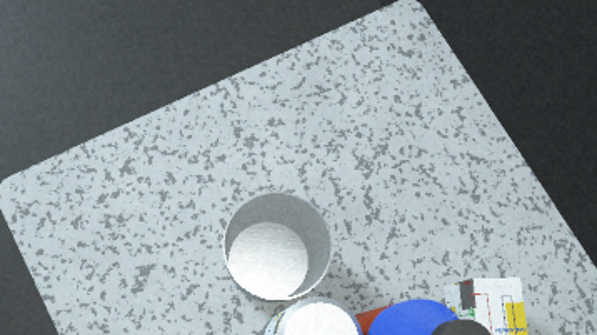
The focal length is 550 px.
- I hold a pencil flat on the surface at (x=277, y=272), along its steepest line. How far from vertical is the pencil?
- 90 degrees.
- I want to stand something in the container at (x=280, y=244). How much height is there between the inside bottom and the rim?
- 7 cm.
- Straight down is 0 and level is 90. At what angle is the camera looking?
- 21 degrees.
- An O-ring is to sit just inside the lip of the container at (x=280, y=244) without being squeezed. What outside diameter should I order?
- 8 cm.
